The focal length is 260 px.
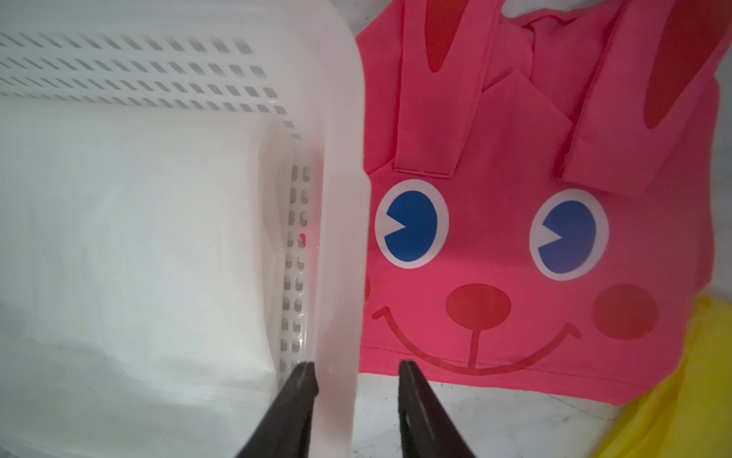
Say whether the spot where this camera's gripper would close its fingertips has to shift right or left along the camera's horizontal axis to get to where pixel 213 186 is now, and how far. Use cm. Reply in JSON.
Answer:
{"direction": "left", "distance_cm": 8.2}

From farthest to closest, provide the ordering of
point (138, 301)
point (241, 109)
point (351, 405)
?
point (138, 301)
point (241, 109)
point (351, 405)

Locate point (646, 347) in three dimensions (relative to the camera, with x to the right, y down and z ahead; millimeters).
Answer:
(184, 70, 164)

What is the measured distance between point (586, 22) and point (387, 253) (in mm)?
176

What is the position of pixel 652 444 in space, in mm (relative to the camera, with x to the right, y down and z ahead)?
(186, 126, 162)

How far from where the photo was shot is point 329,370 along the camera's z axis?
0.289ft

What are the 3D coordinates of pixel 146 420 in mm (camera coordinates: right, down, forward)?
(-144, 121, 173)

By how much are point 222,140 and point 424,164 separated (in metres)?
0.120

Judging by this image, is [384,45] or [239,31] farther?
[384,45]

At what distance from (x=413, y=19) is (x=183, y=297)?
0.208m

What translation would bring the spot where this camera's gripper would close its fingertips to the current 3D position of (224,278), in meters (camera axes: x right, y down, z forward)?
(-0.080, -0.024, 0.056)

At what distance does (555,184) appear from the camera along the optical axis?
0.530 feet

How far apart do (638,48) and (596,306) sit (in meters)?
0.145

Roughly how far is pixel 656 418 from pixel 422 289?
0.164 metres

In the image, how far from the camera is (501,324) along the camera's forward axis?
0.175 m

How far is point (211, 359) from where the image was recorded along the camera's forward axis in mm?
159

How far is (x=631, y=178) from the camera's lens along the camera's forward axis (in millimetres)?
152

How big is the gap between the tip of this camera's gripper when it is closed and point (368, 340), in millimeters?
98

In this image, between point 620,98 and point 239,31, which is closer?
point 239,31

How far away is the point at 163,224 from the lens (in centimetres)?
14.9

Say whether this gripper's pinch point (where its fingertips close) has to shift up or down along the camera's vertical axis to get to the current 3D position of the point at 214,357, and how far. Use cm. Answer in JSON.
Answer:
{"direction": "down", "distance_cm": 2.3}

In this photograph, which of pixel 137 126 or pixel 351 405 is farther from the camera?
pixel 137 126

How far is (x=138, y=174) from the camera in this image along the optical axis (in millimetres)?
144

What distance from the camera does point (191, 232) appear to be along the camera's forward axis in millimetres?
149

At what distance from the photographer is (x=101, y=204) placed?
0.150 meters

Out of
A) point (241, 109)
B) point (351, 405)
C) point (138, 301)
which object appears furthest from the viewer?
point (138, 301)

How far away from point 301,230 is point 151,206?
0.280 feet
